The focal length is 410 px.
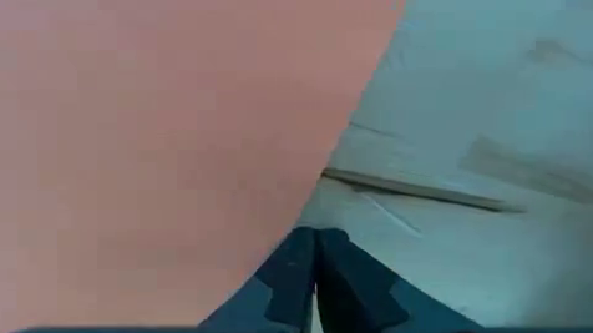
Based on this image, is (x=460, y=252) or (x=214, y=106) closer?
(x=214, y=106)

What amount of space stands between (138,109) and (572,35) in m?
0.092

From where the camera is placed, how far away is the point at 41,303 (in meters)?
0.122

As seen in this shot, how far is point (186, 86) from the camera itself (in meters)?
0.087

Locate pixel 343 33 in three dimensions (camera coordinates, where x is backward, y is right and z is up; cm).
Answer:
(-8.2, 0.9, 2.7)

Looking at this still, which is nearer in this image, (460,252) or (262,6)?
(262,6)

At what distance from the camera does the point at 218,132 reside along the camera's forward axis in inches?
3.67

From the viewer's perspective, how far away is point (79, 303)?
0.122 metres

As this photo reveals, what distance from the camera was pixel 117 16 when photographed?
79 millimetres

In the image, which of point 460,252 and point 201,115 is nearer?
point 201,115

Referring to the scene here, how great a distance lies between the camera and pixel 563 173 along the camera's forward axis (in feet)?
0.331

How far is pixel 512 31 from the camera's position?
0.083 m

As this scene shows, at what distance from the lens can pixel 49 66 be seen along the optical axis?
0.084 m

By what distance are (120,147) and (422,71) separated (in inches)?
2.79

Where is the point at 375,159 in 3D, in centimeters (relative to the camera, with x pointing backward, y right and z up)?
(-9.7, 1.9, 0.2)

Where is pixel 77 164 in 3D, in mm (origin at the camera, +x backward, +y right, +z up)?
(-97, -54, 1)

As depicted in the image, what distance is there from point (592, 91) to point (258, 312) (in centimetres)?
8.4

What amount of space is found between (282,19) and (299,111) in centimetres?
2.0

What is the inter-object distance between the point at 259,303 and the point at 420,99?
0.055 m

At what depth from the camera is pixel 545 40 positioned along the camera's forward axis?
0.274 ft
